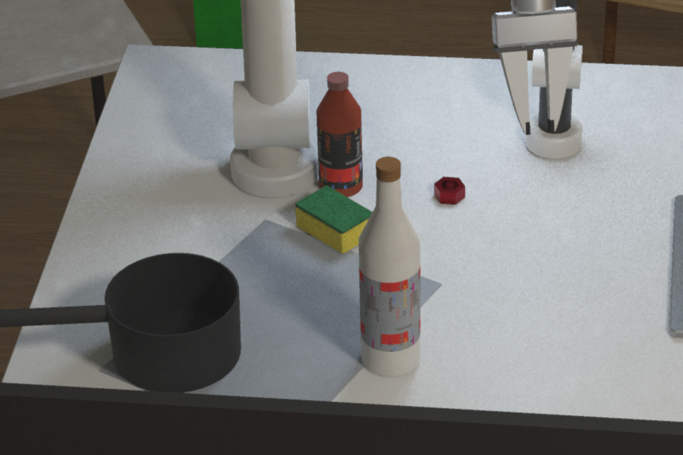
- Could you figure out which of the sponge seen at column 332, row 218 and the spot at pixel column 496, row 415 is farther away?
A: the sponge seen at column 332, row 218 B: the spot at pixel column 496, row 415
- A
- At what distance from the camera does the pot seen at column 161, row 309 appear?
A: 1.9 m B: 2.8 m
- B
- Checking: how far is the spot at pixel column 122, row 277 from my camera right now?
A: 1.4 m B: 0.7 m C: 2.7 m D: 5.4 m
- C
